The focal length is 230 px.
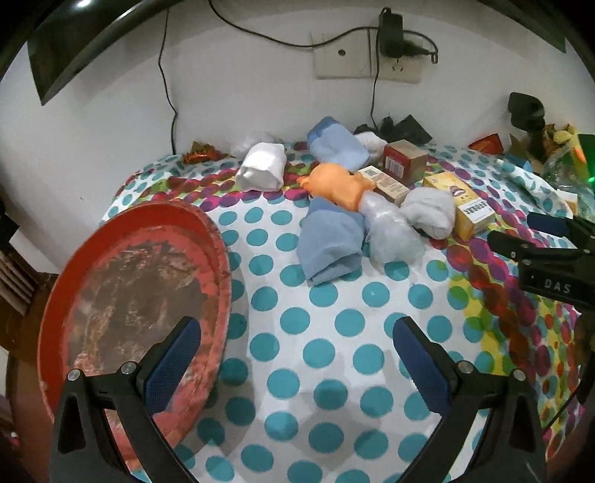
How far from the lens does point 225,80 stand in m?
0.28

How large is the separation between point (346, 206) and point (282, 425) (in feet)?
0.66

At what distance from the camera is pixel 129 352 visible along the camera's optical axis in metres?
0.17

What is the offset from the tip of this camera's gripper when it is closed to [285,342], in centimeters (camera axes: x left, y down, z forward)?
(0.8, 3.8, 4.2)

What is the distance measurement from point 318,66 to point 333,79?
0.107 ft

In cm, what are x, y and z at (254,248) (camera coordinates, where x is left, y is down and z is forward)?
(4.4, -0.4, 23.8)

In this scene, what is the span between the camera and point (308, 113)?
33.2 cm

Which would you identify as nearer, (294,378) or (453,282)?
(294,378)

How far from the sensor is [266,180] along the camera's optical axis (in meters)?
0.28

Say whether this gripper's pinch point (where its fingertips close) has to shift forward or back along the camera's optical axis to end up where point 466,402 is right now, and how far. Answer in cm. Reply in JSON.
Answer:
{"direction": "back", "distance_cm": 8.6}

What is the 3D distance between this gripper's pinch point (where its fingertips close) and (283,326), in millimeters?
59

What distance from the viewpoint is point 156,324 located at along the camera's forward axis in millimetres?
193

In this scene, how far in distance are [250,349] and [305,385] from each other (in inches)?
2.13

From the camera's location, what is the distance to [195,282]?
21.9 cm

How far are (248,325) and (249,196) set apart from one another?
0.17m

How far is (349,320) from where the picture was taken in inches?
6.99

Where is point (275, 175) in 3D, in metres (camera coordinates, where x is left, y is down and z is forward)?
(0.026, -0.093, 0.269)

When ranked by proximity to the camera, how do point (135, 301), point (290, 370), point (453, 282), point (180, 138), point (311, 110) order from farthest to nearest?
point (180, 138)
point (311, 110)
point (135, 301)
point (453, 282)
point (290, 370)

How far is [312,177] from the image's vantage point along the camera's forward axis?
9.44 inches

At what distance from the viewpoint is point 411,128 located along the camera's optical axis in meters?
0.32

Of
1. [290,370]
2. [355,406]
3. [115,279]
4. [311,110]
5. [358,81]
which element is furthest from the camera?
[311,110]

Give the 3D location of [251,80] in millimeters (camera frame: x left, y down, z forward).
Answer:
(72, -275, 287)

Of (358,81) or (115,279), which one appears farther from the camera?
(358,81)

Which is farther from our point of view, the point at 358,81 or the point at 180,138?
the point at 180,138

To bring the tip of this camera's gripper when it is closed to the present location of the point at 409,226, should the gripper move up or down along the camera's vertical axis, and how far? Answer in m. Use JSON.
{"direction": "up", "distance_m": 0.057}

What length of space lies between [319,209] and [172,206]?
0.592 feet

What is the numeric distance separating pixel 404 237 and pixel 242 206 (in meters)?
0.20
